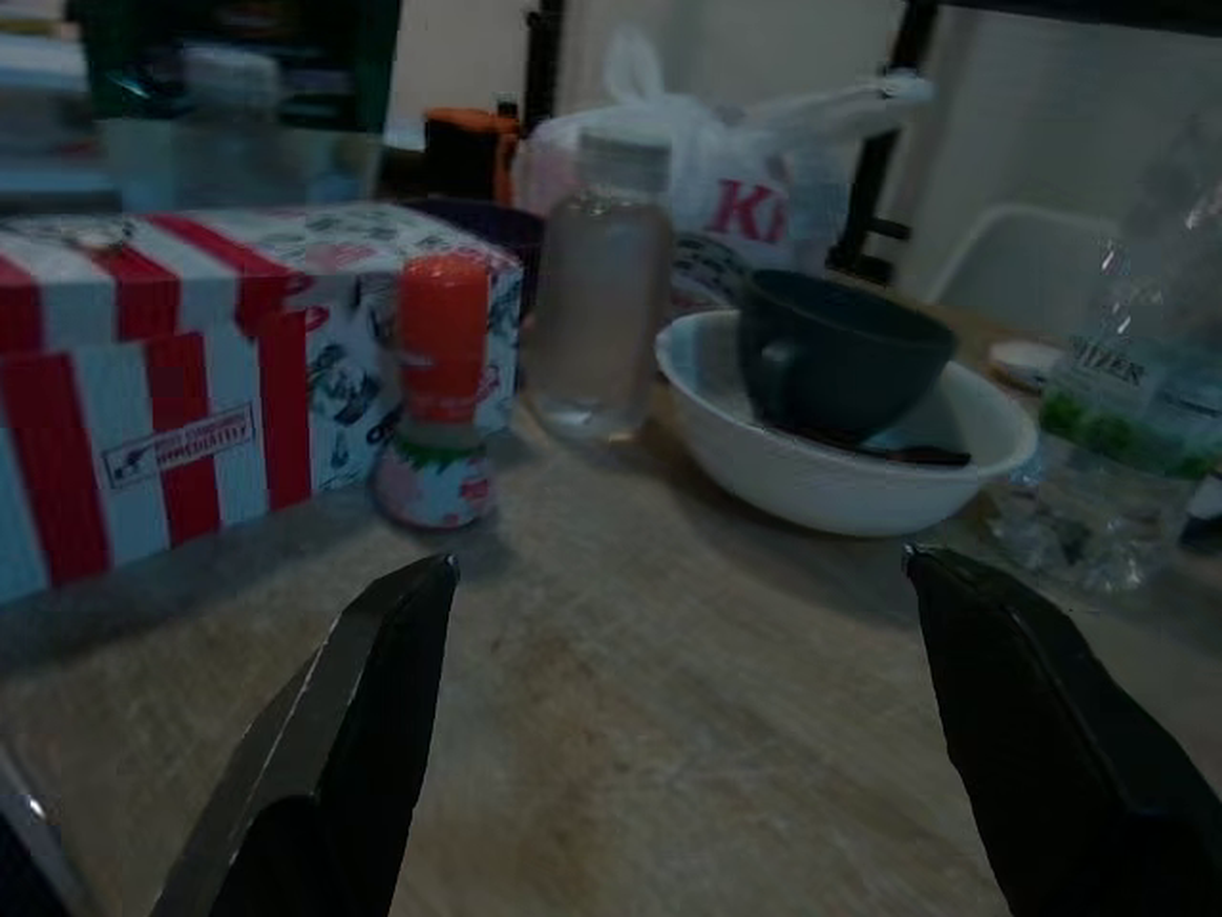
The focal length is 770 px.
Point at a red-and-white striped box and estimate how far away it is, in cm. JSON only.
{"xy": [212, 362], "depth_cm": 28.0}
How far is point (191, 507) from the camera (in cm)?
29.4
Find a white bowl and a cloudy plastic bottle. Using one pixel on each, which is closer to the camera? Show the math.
White bowl: pixel (831, 490), depth ~ 33.1 cm
Cloudy plastic bottle: pixel (600, 287), depth ~ 37.2 cm
Comparison: 33.1 < 37.2
Closer: white bowl
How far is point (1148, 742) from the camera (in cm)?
6.8
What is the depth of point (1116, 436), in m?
0.326
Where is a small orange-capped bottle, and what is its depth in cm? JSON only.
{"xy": [438, 392], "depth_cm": 30.8}
